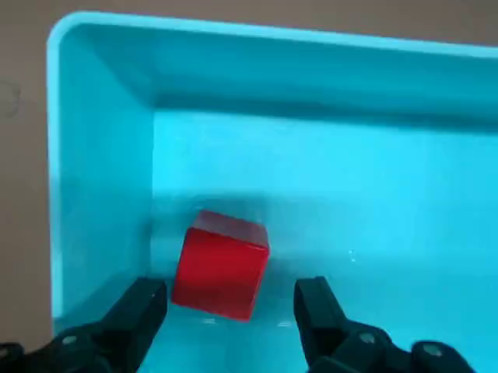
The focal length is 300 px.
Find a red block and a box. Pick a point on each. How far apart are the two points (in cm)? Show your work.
Red block: pixel (221, 264), depth ≈ 17.4 cm
Box: pixel (100, 155), depth ≈ 14.5 cm
Difference across the image ≈ 8.2 cm
Depth difference = 17.4 - 14.5 = 2.9 cm
Total distance = √(difference across the image² + depth difference²) = √(8.2² + 2.9²) = 8.7 cm
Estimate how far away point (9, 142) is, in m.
0.209
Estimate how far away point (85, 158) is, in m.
0.132
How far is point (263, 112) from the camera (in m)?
0.211
